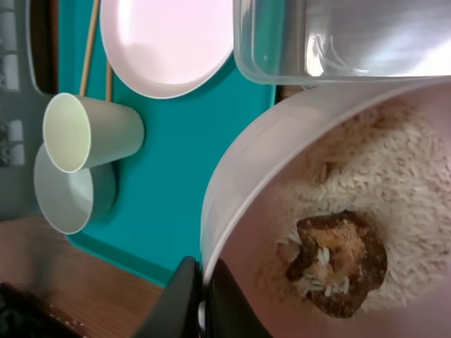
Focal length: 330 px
Input: What is the true length of the small white cup at (94,127), not its size in pixels? Reply in plain English.
Output: I'd say 10.3 centimeters.
Input: Estimate how far from the lens the chopstick at (87,60) is. Reply in plain English.
Output: About 41.0 centimeters.
Input: Which is closer: the small white cup at (94,127), the white dish at (76,194)? Reply in plain English.
Output: Pretty sure it's the small white cup.
Input: how wide the small white cup at (94,127) is? Reply in plain English.
Output: I'd say 6.4 centimeters.
Input: Tell me how far it is between the chopstick at (87,60) and the white dish at (76,194). Reply in plain English.
Output: Estimated: 17.9 centimeters.
